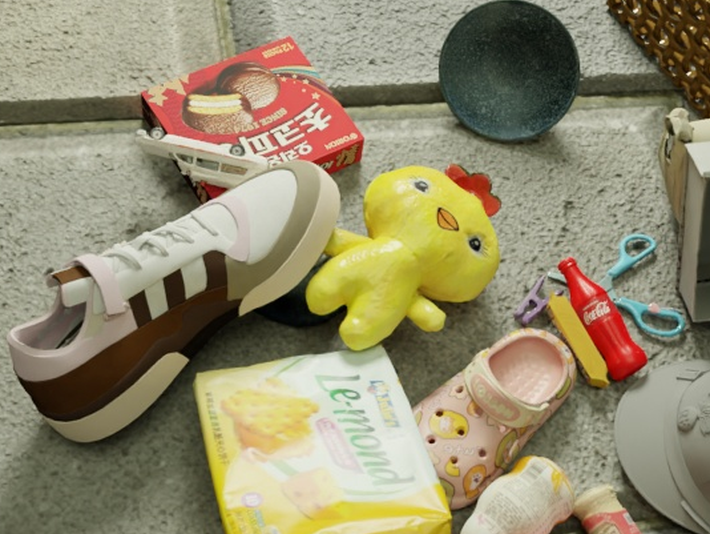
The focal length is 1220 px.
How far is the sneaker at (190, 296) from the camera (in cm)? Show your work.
Edges: (33, 405), (319, 166)
True size across the view ≈ 29.1 cm
Size in pixels = √((319 − 33)² + (405 − 166)²) = 373 px
Distance = focal length × true size / size in pixels = 1220 × 29.1 / 373 = 95.2 cm
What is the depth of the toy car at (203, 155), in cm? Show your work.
Edges: (134, 138), (272, 165)
True size across the view ≈ 12.0 cm
Size in pixels = √((272 − 134)² + (165 − 138)²) = 141 px
Distance = focal length × true size / size in pixels = 1220 × 12.0 / 141 = 103.8 cm
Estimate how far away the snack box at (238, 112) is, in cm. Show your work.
Edges: (140, 99), (362, 134)
True size across the view ≈ 20.6 cm
Size in pixels = √((362 − 140)² + (134 − 99)²) = 225 px
Distance = focal length × true size / size in pixels = 1220 × 20.6 / 225 = 111.7 cm
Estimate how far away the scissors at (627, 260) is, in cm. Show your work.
Edges: (622, 237), (671, 340)
True size across the view ≈ 10.7 cm
Size in pixels = √((671 − 622)² + (340 − 237)²) = 114 px
Distance = focal length × true size / size in pixels = 1220 × 10.7 / 114 = 114.5 cm
